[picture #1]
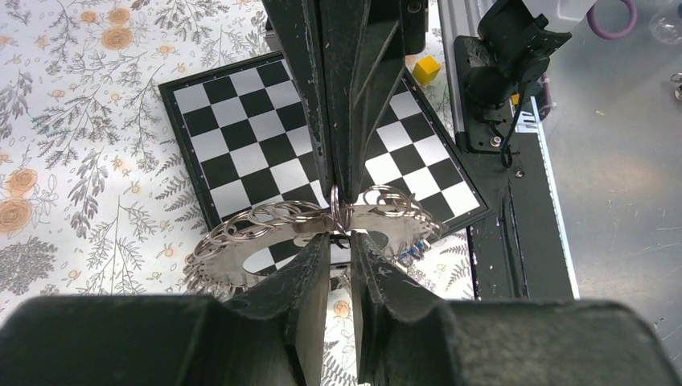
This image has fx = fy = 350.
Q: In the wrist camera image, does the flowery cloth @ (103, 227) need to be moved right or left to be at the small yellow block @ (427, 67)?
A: right
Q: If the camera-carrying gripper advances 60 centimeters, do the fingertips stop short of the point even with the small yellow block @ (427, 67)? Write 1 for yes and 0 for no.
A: 0
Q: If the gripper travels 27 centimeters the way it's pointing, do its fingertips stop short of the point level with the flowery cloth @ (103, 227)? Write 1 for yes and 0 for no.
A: 0
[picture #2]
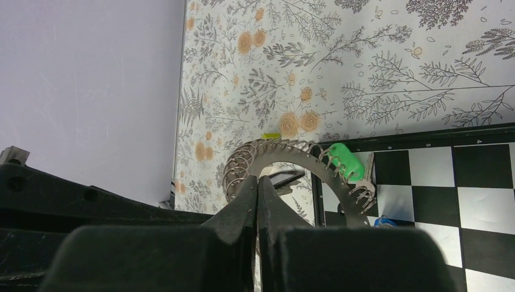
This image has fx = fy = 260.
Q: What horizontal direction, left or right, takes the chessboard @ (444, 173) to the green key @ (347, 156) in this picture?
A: left
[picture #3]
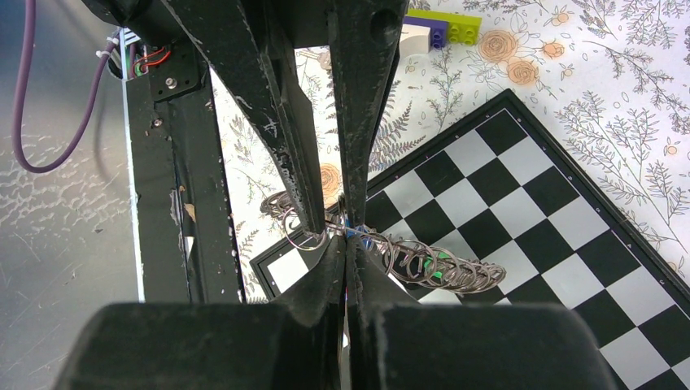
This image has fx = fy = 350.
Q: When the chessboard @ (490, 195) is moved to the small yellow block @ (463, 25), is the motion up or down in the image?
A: up
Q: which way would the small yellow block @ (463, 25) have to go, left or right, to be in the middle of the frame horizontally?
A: left
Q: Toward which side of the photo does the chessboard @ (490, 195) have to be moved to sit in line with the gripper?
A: left
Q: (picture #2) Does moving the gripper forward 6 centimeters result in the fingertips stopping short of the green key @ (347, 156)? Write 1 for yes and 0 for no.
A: 1
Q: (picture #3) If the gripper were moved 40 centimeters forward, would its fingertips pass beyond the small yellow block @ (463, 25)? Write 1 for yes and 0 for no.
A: 1
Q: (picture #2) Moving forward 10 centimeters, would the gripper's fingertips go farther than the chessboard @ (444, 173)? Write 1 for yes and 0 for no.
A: 1
